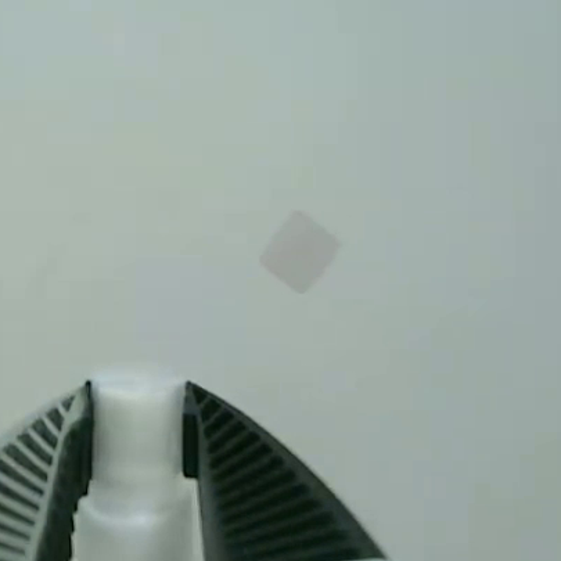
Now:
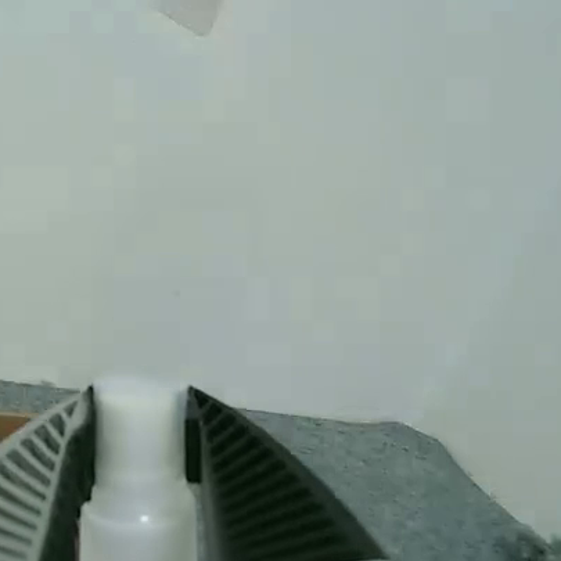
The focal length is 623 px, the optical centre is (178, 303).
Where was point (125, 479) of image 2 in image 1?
moved
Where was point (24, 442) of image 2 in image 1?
on the gripper
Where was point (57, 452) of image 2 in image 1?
on the gripper
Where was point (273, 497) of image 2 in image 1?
on the gripper
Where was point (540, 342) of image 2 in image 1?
out of view
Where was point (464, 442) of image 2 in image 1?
out of view
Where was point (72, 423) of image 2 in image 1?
on the gripper
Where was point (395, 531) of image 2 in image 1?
out of view
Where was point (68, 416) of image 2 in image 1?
on the gripper
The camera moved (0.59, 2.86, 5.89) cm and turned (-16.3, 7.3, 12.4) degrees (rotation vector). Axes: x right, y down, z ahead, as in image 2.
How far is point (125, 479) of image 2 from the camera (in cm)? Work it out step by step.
Match in image 1: it moved, so can't triangulate
Estimated depth ≈ 12.7 cm
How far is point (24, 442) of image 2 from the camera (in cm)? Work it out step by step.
Match in image 1: it moves with the camera, so can't triangulate
Estimated depth ≈ 10.7 cm
